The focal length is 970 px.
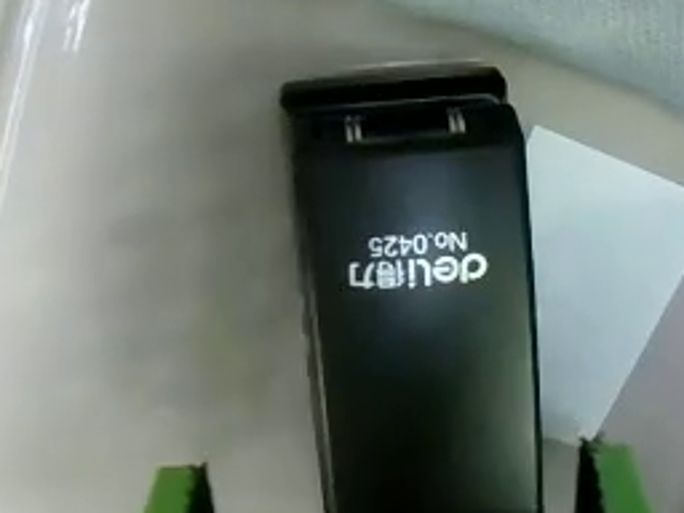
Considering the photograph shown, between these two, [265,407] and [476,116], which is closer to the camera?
[476,116]

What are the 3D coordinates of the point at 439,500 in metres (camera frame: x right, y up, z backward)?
(0.013, -0.031, -0.122)

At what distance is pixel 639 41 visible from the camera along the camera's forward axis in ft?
0.341

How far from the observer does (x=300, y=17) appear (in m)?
0.140

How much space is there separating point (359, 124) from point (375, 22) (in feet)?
0.106

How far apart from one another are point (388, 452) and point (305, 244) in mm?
28

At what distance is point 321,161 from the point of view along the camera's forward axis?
0.374 ft

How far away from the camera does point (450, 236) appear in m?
0.116

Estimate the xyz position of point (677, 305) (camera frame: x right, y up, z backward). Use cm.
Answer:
(5.8, -0.9, -16.1)

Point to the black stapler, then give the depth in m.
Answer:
(410, 367), 0.119 m

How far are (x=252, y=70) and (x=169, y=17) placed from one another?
15 millimetres

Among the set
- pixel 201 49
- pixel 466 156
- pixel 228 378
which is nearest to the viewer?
pixel 466 156

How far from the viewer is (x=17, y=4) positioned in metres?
0.134

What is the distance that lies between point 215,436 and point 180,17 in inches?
2.86

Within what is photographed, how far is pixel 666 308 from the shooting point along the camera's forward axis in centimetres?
16.1

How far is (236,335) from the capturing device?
0.160 metres

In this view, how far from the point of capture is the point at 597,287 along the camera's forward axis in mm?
159

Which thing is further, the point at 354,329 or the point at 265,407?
the point at 265,407
